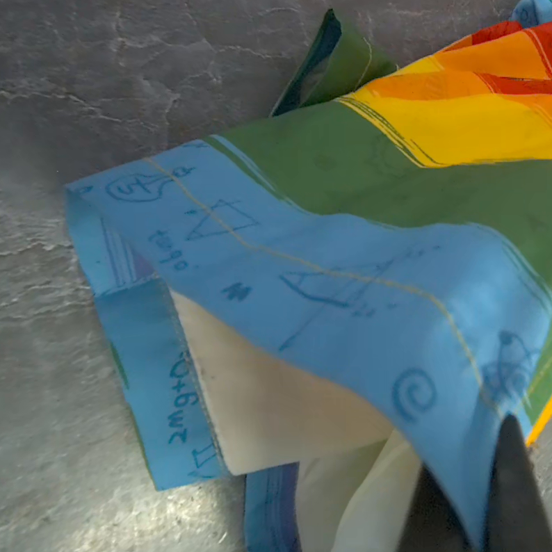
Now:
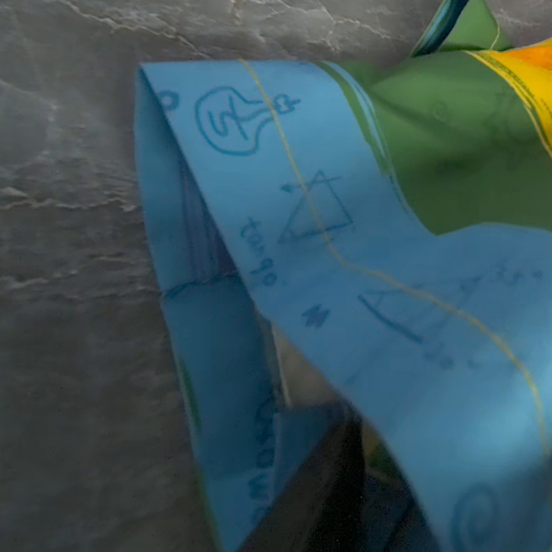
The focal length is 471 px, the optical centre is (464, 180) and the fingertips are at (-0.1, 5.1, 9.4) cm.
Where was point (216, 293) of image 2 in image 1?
[139, 292]
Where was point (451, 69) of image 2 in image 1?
[320, 115]
